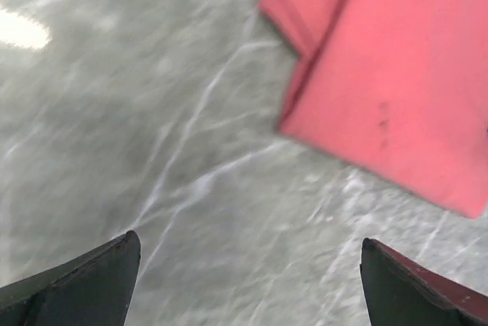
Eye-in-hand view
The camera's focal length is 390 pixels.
left/right shift for the cloth at [419, 53]: Right 5.0 inches
TCP to the cloth at [419, 53] along tool axis: 7.9 inches
